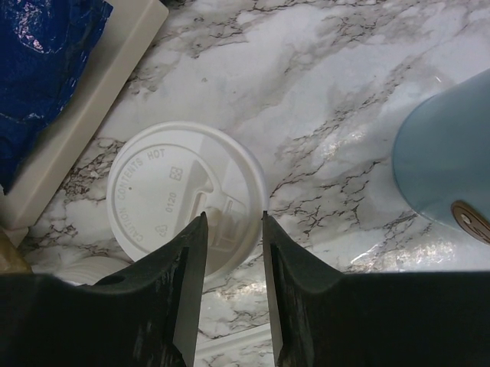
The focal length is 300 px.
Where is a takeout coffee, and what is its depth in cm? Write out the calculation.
Location: (164, 191)
Edge pixels: (108, 180), (262, 212)
Apparent size = √((262 − 108)² + (212 − 180)²) = 157 px
Physical size ≈ 8.3 cm
Distance = focal length × physical size / apparent size = 300 × 8.3 / 157 = 15.9 cm
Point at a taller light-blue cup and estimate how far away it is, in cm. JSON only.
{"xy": [452, 153], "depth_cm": 14.6}
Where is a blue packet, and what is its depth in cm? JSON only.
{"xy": [38, 69], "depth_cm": 18.6}
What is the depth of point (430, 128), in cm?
17.6
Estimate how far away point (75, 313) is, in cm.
4.1
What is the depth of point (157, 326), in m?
0.07
